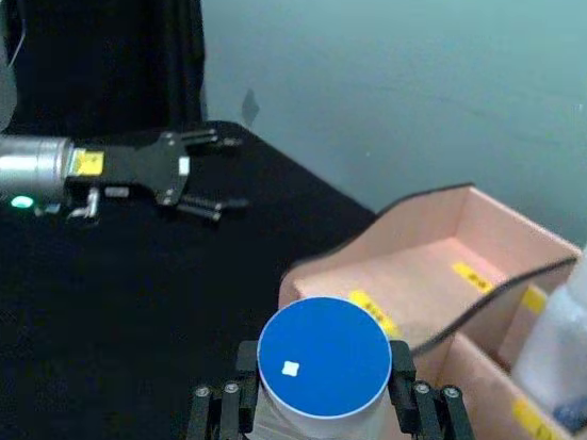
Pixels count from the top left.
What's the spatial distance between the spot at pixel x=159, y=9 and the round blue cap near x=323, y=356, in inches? Around 35.8 inches
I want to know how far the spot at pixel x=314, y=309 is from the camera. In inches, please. Around 6.1 inches
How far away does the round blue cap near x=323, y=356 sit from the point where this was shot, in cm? Around 14.5 centimeters
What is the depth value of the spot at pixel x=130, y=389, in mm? Around 334 millimeters
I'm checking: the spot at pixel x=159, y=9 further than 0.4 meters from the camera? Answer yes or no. Yes
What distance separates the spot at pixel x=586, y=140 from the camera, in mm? Around 345 millimeters
